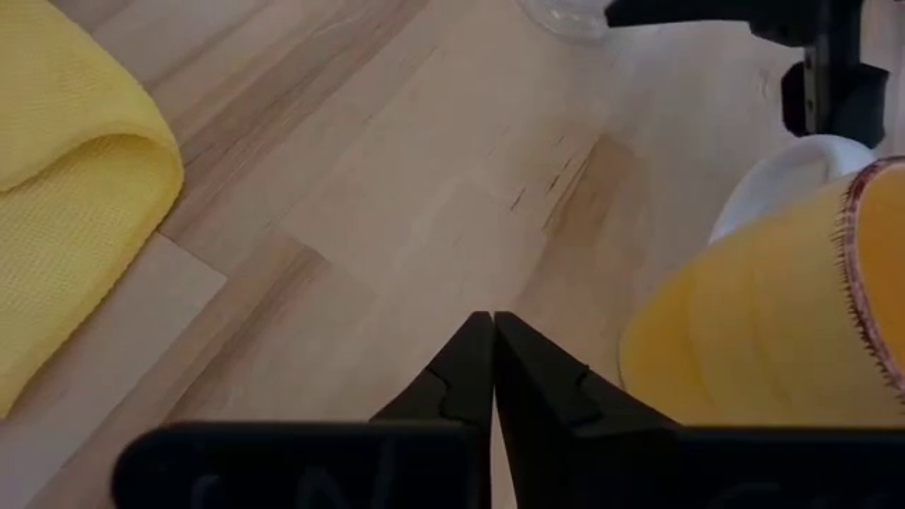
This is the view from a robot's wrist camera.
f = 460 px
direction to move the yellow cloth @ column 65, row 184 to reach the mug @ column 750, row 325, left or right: right
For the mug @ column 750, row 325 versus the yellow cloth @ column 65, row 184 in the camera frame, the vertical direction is down.
